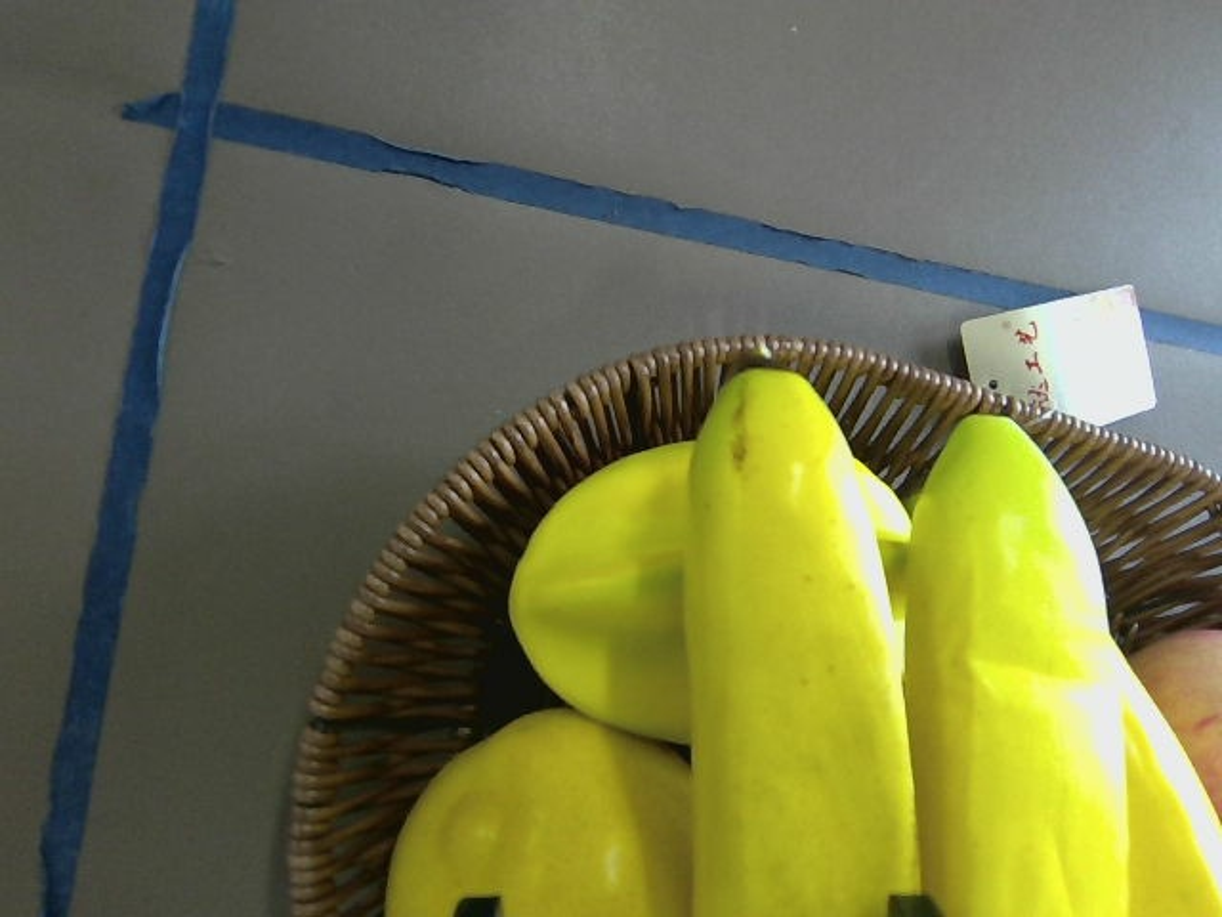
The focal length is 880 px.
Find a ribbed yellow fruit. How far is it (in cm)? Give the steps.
Location: (594, 612)
Opposite edges: (598, 720), (602, 469)
Size in pixels = sqrt((602 - 598)**2 + (720 - 469)**2) = 251 px
Physical size ~ 5.7 cm
Depth = focal length * physical size / size in pixels = 880 * 5.7 / 251 = 20.0 cm
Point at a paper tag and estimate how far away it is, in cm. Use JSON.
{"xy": [1060, 356], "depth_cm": 27.9}
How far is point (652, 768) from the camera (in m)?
0.191
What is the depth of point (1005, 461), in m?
0.192
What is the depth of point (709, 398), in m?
0.225
